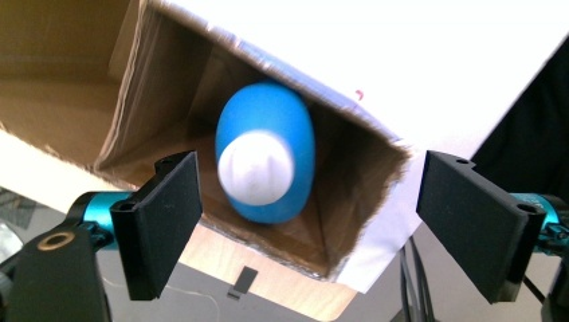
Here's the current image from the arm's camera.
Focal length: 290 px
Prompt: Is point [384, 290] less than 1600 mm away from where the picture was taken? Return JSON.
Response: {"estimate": true}

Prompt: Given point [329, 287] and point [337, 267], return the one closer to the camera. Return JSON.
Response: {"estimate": "point [337, 267]"}

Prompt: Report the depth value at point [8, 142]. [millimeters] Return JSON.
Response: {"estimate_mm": 329}

